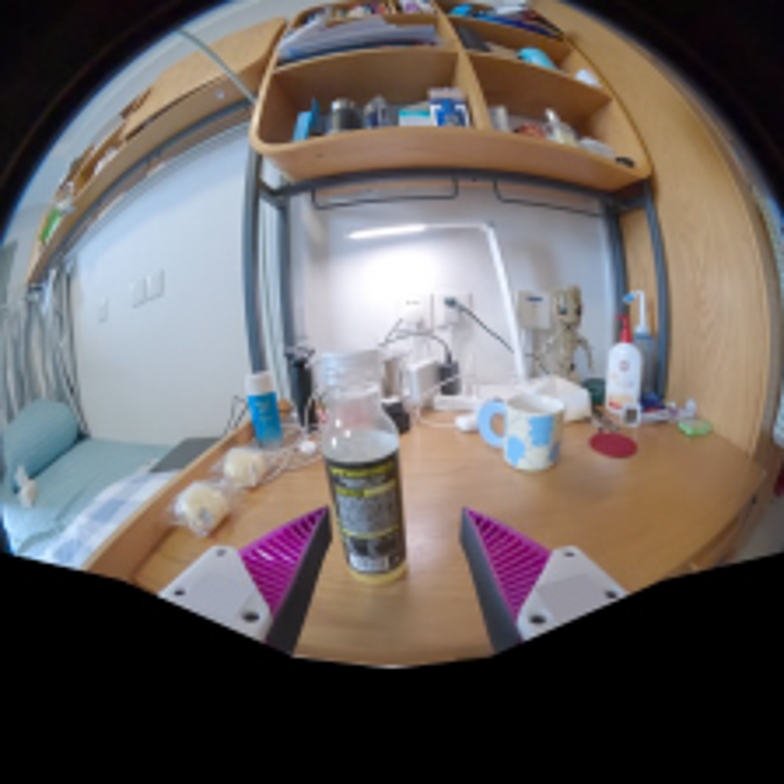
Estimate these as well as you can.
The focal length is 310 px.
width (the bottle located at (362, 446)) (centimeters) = 4.4
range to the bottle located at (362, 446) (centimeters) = 18.1
